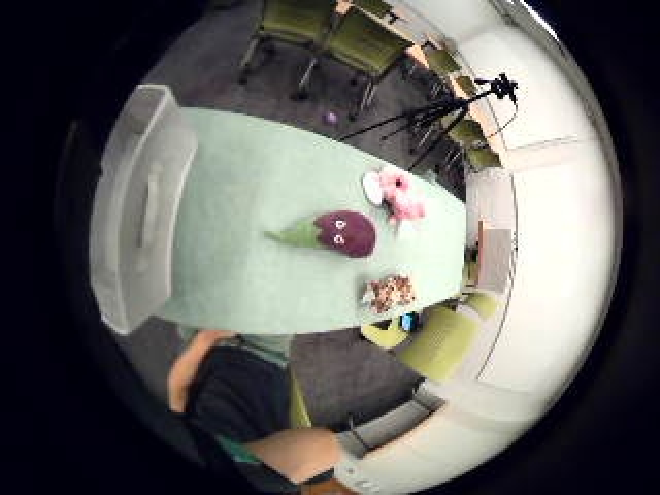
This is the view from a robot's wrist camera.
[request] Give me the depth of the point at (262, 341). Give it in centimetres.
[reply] Roughly 42.2 cm
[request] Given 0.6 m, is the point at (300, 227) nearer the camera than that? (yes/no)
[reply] Yes
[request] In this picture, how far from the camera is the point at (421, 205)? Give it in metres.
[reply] Roughly 0.361 m
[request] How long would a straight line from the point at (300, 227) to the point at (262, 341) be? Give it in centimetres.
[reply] Roughly 42.4 cm
